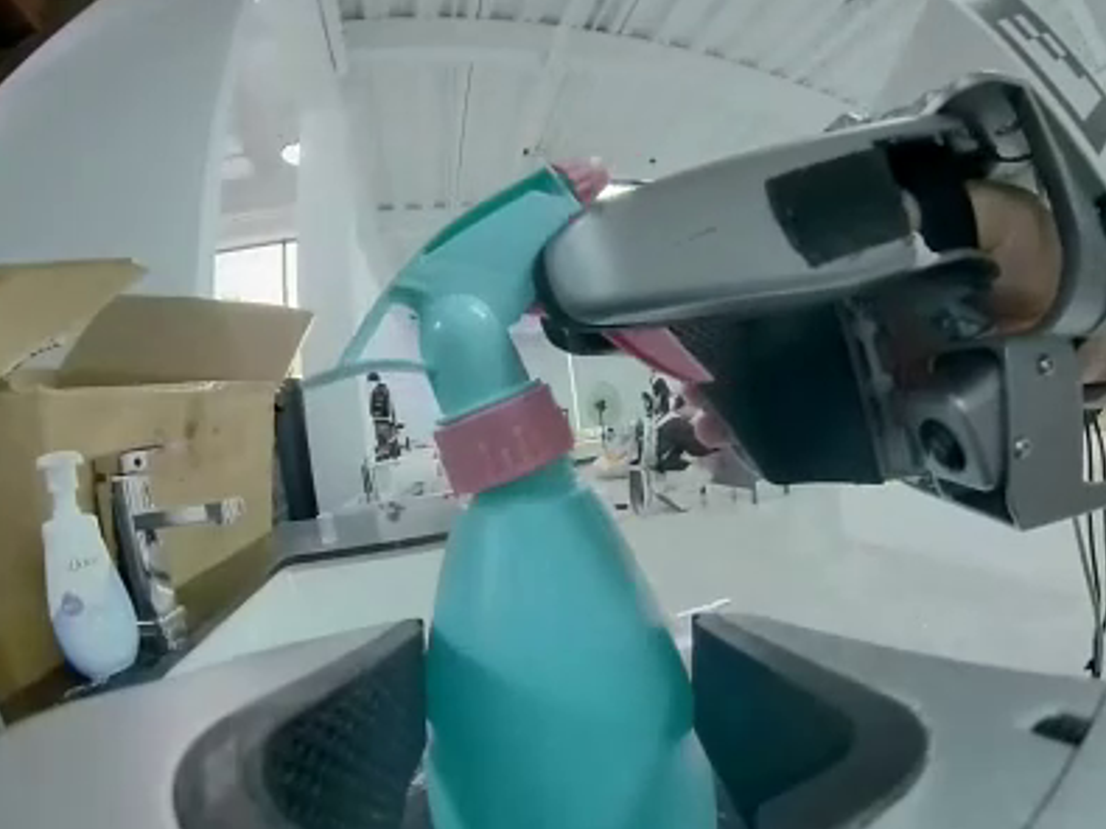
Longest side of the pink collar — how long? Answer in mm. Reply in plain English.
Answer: I'd put the pink collar at 33mm.
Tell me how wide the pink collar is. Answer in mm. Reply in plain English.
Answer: Maybe 19mm.
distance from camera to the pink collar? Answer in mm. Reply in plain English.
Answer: Somewhere near 102mm.
